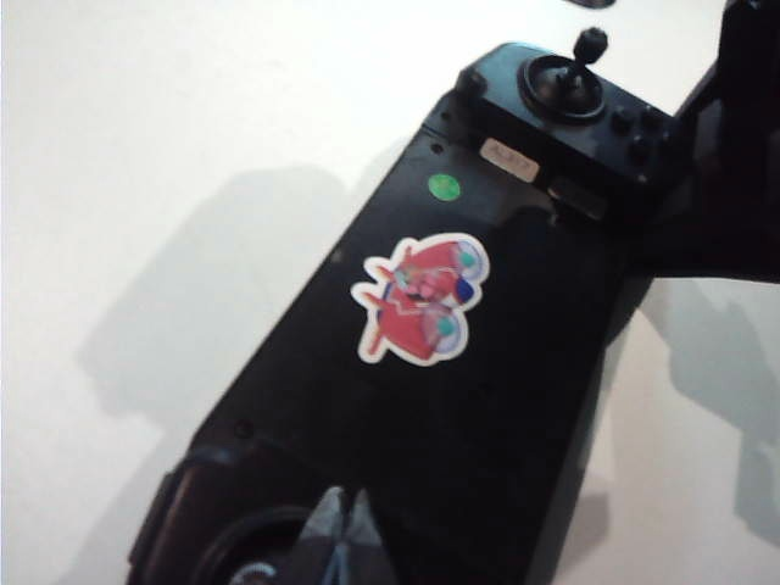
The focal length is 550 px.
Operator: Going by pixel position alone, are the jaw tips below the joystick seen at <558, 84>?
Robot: yes
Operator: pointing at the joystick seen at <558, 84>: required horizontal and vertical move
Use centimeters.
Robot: right by 6.1, up by 5.0
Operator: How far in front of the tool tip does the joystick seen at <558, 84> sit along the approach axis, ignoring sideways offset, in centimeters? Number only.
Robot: 13.3
